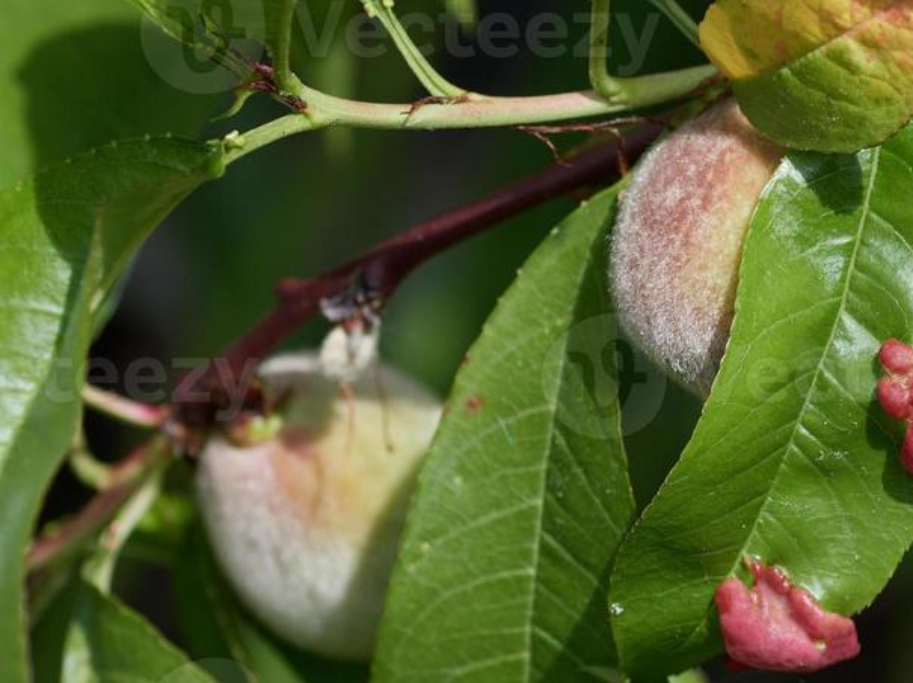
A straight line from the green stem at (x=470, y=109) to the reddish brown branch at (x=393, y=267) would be 42 mm long.
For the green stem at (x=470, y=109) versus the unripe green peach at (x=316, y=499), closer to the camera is the green stem.
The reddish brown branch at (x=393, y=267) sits 332 mm from the camera.
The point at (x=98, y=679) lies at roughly 353 mm from the camera.
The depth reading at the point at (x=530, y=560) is 321 mm.
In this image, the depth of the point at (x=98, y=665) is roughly 353 mm.
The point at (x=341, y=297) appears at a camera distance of 331 mm.
